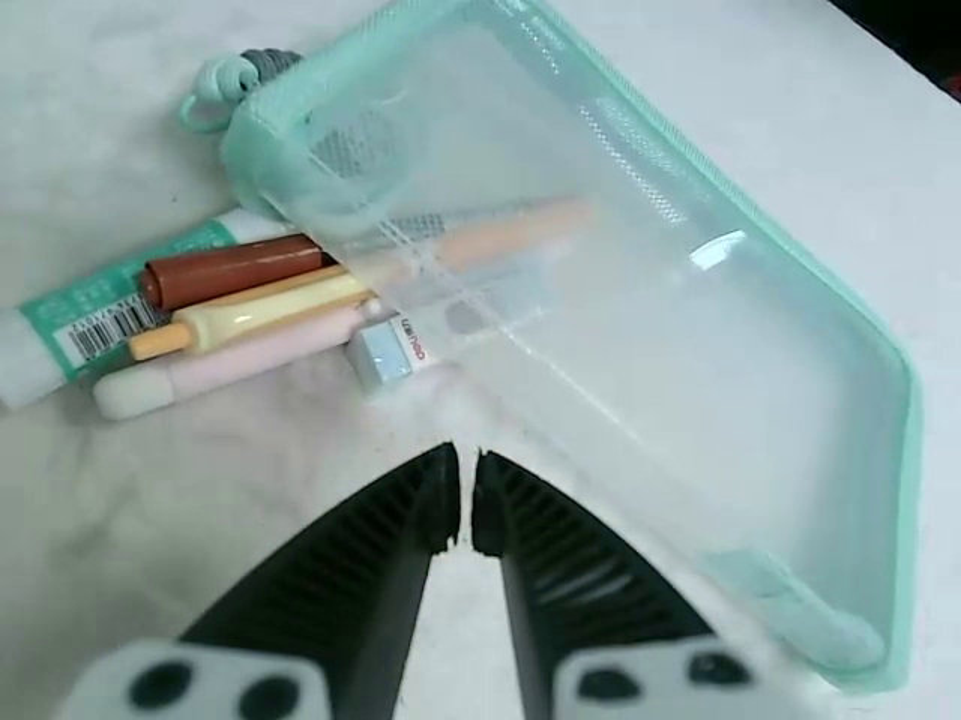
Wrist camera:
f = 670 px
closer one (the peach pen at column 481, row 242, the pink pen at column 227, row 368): The pink pen
